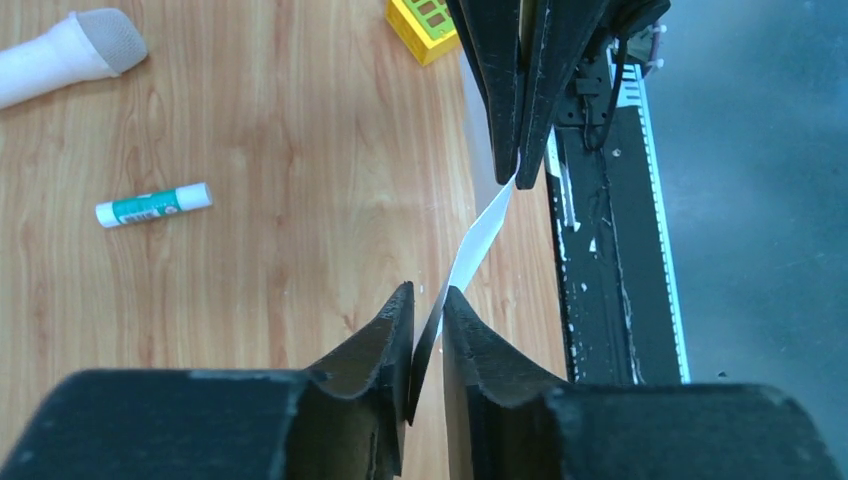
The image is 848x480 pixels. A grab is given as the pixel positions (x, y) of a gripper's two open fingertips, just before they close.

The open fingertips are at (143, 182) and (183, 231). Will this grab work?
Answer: Yes

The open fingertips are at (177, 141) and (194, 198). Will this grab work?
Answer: No

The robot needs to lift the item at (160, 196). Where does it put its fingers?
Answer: [[155, 184], [165, 230]]

